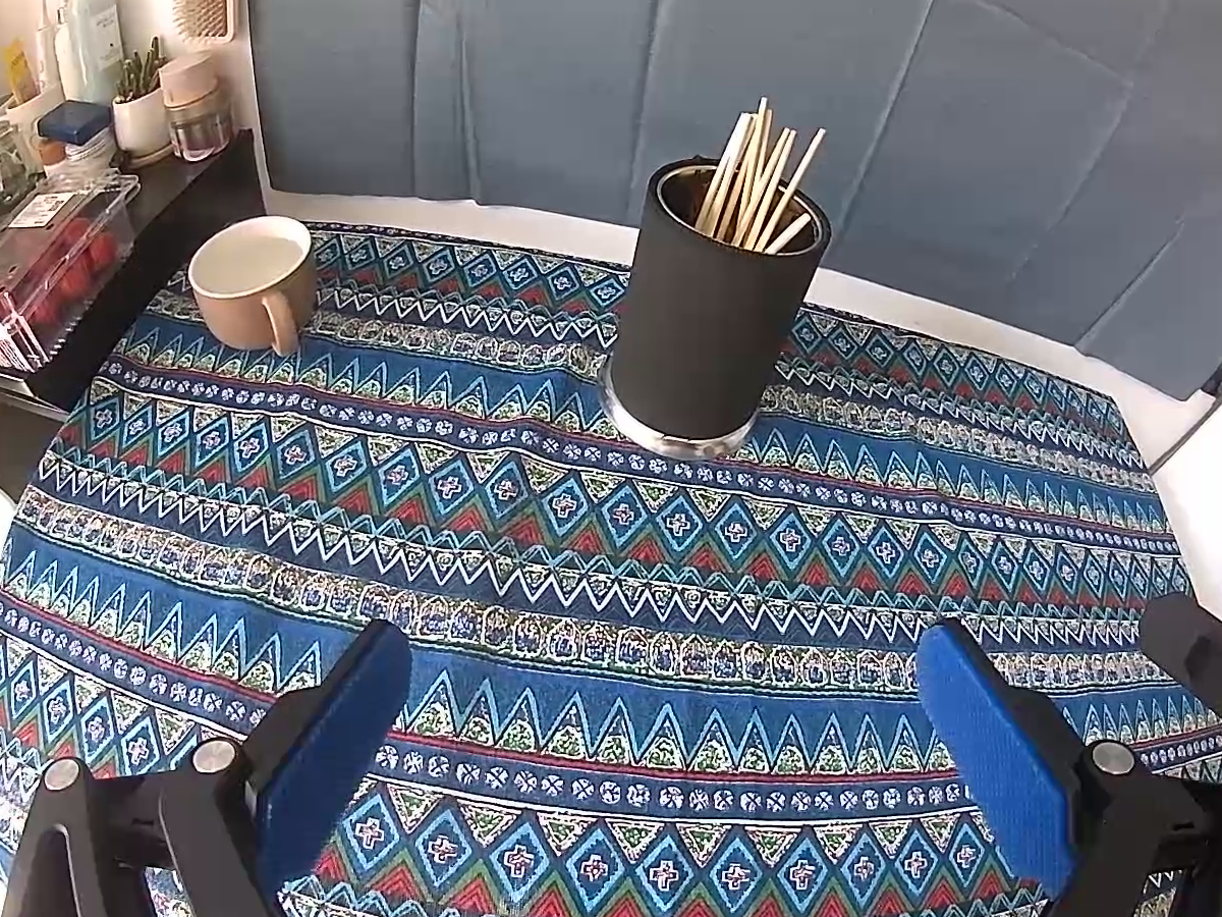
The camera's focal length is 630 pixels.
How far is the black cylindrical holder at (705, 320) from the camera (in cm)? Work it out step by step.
True size ≈ 9.9 cm
Edges: (627, 288), (784, 341)
Size in pixels = √((784 − 627)² + (341 − 288)²) = 166 px
Depth = focal length × true size ÷ size in pixels = 630 × 9.9 ÷ 166 = 37.6 cm
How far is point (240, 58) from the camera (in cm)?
41.3
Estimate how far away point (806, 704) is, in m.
0.333
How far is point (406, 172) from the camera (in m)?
0.527
